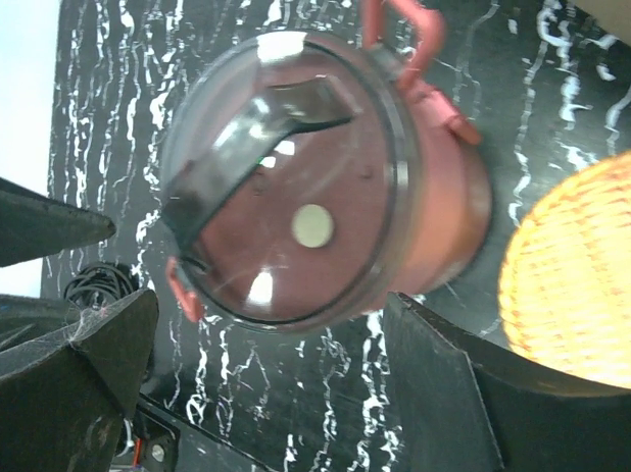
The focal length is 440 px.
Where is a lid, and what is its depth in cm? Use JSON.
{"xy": [320, 226], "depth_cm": 20.1}
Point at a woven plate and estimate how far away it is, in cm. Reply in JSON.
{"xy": [612, 275], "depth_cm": 26.9}
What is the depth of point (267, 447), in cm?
44.6
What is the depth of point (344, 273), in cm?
19.2
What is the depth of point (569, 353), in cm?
28.1
